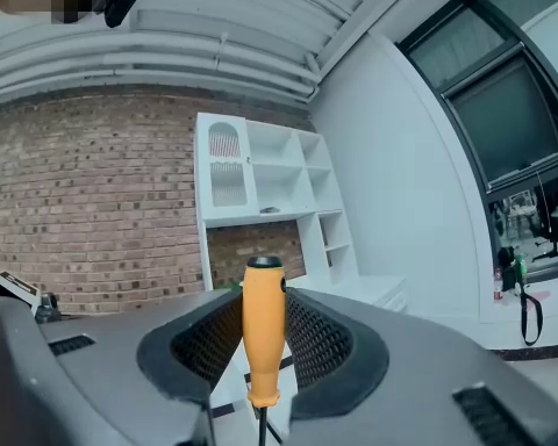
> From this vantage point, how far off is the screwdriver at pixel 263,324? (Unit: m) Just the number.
0.10
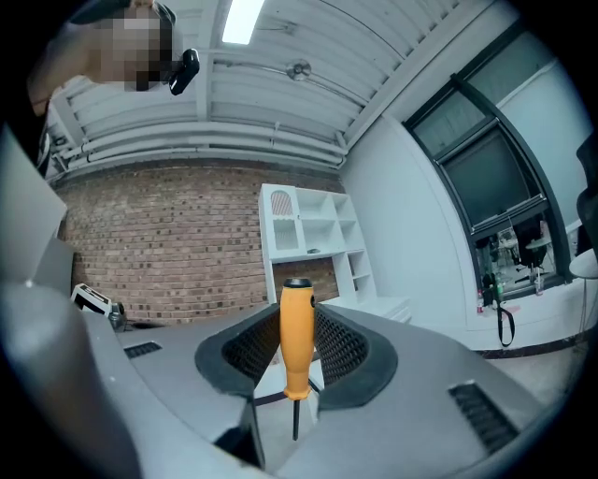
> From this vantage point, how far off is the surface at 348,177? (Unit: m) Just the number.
1.90
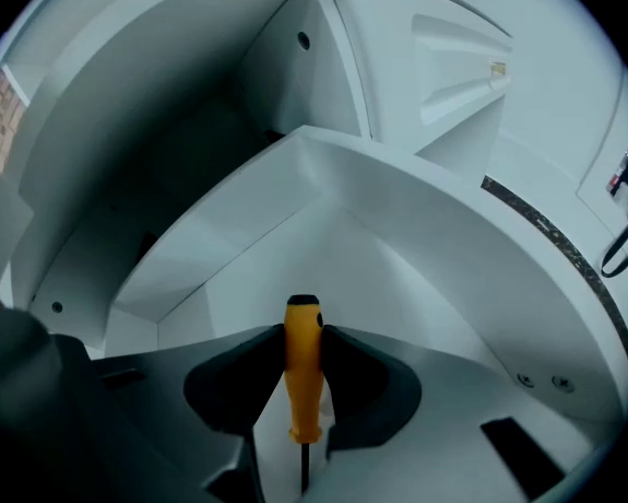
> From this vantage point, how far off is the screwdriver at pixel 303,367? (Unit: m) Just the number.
0.09
